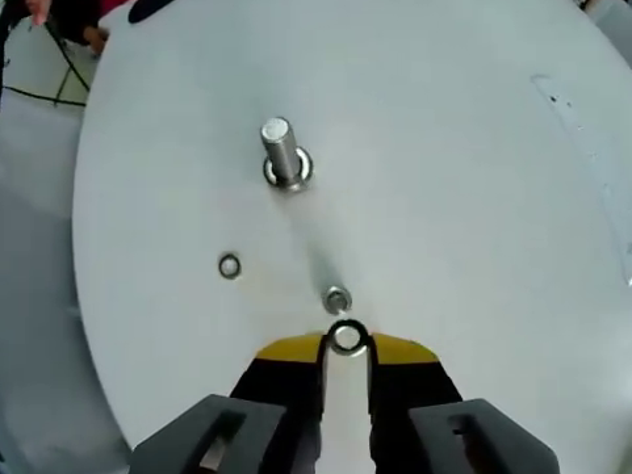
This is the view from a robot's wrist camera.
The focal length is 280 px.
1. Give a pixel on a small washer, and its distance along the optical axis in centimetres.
[348, 339], 13.2 cm
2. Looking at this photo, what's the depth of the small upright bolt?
The distance from the camera to the small upright bolt comes out to 19.1 cm.
